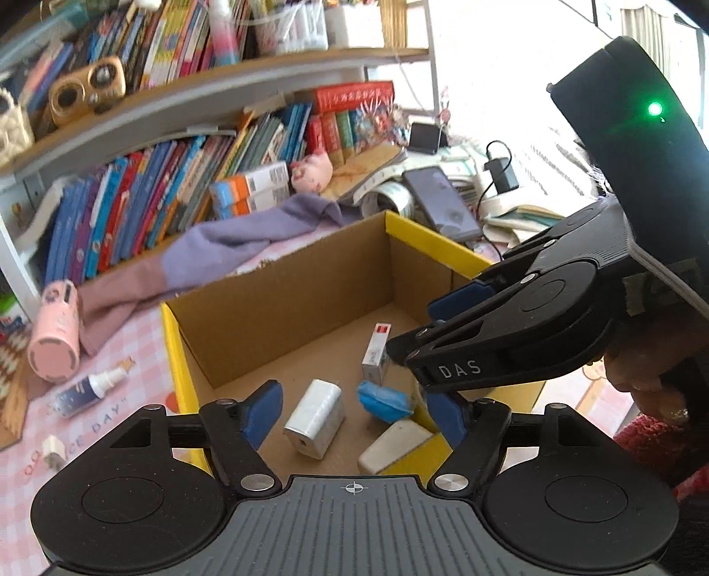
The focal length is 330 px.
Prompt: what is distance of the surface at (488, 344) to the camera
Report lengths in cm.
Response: 9.7

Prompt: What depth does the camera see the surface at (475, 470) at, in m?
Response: 0.063

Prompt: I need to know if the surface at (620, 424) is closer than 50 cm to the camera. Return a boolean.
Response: True

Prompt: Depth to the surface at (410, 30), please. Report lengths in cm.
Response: 56.6

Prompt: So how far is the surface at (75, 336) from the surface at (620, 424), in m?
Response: 0.664

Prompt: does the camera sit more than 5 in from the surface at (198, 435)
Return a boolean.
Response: False

